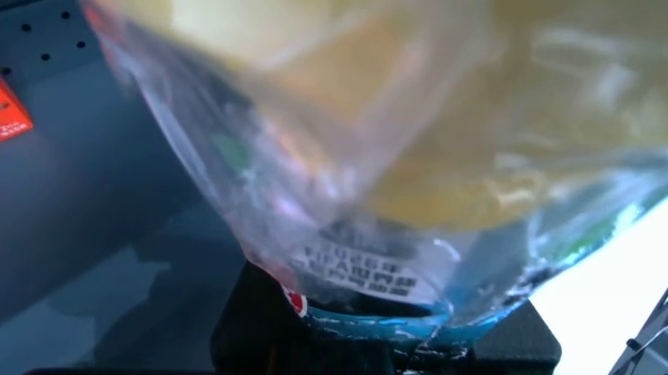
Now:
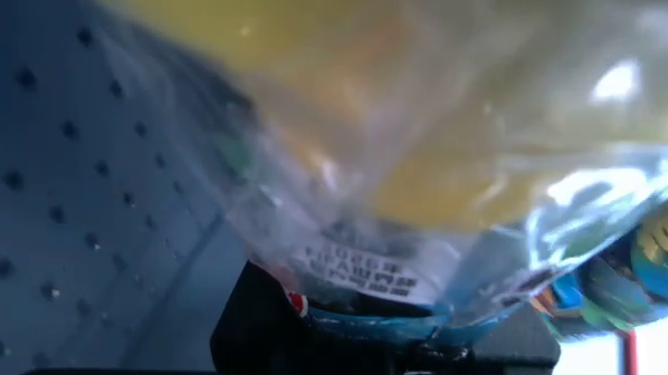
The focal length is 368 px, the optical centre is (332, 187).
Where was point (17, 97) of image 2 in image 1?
out of view
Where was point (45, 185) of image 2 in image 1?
out of view
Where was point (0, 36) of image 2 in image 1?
out of view
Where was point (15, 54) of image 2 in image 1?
out of view
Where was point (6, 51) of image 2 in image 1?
out of view
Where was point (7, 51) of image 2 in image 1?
out of view
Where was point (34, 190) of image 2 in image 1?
out of view
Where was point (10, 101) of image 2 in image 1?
out of view
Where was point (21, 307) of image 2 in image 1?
out of view
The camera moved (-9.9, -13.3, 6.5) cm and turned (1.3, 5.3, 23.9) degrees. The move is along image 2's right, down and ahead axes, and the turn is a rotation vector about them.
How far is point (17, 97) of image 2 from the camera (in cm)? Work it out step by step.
In image 1: out of view, so can't triangulate
Estimated depth ≈ 10.2 cm
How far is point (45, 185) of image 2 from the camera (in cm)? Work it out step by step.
In image 1: out of view, so can't triangulate
Estimated depth ≈ 12.0 cm
